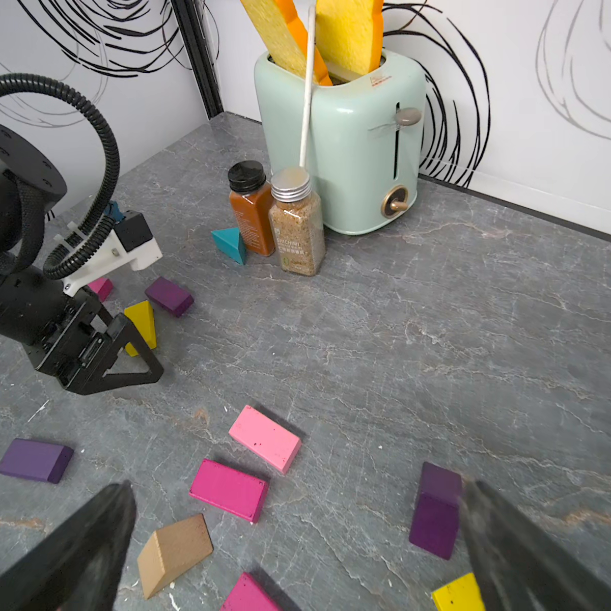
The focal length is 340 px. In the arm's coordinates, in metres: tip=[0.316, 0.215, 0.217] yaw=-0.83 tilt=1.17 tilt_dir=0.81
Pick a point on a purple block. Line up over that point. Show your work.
Purple block: pixel (435, 510)
Where the gripper would land: (341, 572)
Error right in the image ≈ 0.070 m
Error up in the image ≈ 0.031 m
Image right, in the arm's axes = (cos(yaw), sin(yaw)) = (cos(-0.83), sin(-0.83)) = (0.675, -0.738)
Image up, in the arm's axes = (-sin(yaw), cos(yaw)) = (0.738, 0.675)
Move = error right × image right + error up × image up = 0.070 × (0.675, -0.738) + 0.031 × (0.738, 0.675) = (0.070, -0.031) m
Target = tip + move = (0.316, 0.215) + (0.070, -0.031) = (0.386, 0.184) m
Distance to move = √(0.070² + (-0.031)²) = 0.077 m
Lined up to begin with (within 0.02 m)? 0.077 ≥ 0.02, so no
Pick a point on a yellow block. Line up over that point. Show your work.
Yellow block: pixel (457, 591)
Where the gripper would land: (341, 572)
Error right in the image ≈ 0.076 m
Error up in the image ≈ -0.011 m
Image right, in the arm's axes = (cos(yaw), sin(yaw)) = (cos(-0.83), sin(-0.83)) = (0.675, -0.738)
Image up, in the arm's axes = (-sin(yaw), cos(yaw)) = (0.738, 0.675)
Move = error right × image right + error up × image up = 0.076 × (0.675, -0.738) + (-0.011) × (0.738, 0.675) = (0.043, -0.064) m
Target = tip + move = (0.316, 0.215) + (0.043, -0.064) = (0.359, 0.151) m
Distance to move = √(0.043² + (-0.064)²) = 0.077 m
Lined up to begin with (within 0.02 m)? 0.077 ≥ 0.02, so no
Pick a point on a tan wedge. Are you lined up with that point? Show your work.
Tan wedge: pixel (174, 553)
Where the gripper would land: (341, 572)
Error right in the image ≈ -0.122 m
Error up in the image ≈ 0.009 m
Image right, in the arm's axes = (cos(yaw), sin(yaw)) = (cos(-0.83), sin(-0.83)) = (0.675, -0.738)
Image up, in the arm's axes = (-sin(yaw), cos(yaw)) = (0.738, 0.675)
Move = error right × image right + error up × image up = -0.122 × (0.675, -0.738) + 0.009 × (0.738, 0.675) = (-0.076, 0.096) m
Target = tip + move = (0.316, 0.215) + (-0.076, 0.096) = (0.240, 0.311) m
Distance to move = √((-0.076)² + 0.096²) = 0.122 m
Lined up (within 0.02 m)? 0.122 ≥ 0.02, so no
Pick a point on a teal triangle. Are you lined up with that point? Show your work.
Teal triangle: pixel (230, 244)
Where the gripper would land: (341, 572)
Error right in the image ≈ -0.117 m
Error up in the image ≈ 0.317 m
Image right, in the arm's axes = (cos(yaw), sin(yaw)) = (cos(-0.83), sin(-0.83)) = (0.675, -0.738)
Image up, in the arm's axes = (-sin(yaw), cos(yaw)) = (0.738, 0.675)
Move = error right × image right + error up × image up = -0.117 × (0.675, -0.738) + 0.317 × (0.738, 0.675) = (0.155, 0.300) m
Target = tip + move = (0.316, 0.215) + (0.155, 0.300) = (0.471, 0.515) m
Distance to move = √(0.155² + 0.300²) = 0.338 m
Lined up (within 0.02 m)? 0.338 ≥ 0.02, so no
